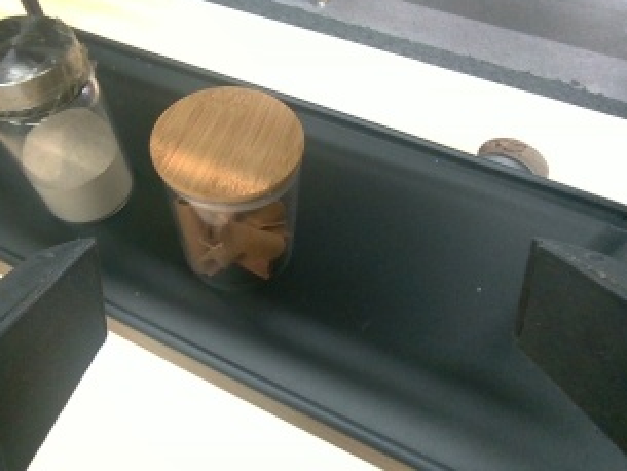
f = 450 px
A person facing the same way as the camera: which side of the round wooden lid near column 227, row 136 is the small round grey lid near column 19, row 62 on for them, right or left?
left
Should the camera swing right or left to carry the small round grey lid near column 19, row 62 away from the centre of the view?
right
